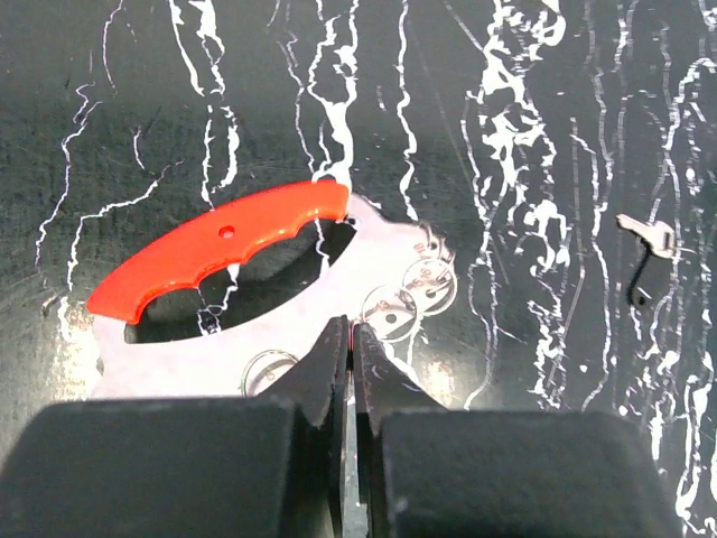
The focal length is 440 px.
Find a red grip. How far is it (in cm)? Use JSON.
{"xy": [225, 235], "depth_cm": 18.6}
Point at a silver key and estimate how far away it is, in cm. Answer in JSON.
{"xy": [658, 235], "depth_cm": 29.5}
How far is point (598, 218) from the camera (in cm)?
27.7
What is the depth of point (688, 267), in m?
0.309
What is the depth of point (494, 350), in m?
0.251
